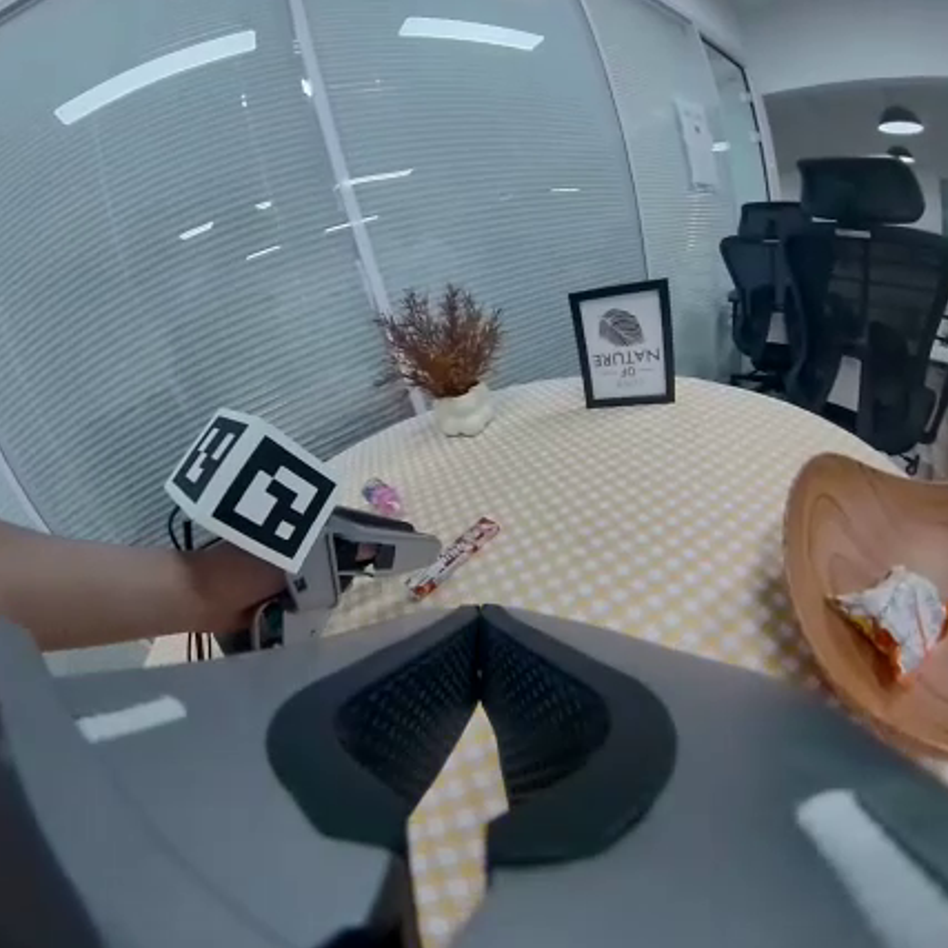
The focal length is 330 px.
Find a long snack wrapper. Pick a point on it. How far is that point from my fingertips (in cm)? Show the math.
Where the fingertips would meet: at (473, 601), depth ≈ 10.7 cm
Long snack wrapper: at (420, 582), depth ≈ 32.0 cm
Forward = object depth − fingertip depth = 32.0 − 10.7 = 21.3 cm
Right of the fingertips ≈ -6.7 cm
Down from the fingertips ≈ 8.7 cm
Total distance = √(forward² + right² + down²) = √(21.3² + (-6.7)² + 8.7²) = 24.0 cm
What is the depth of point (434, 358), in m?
0.522
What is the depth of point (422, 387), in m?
0.584
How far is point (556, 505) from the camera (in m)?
0.388
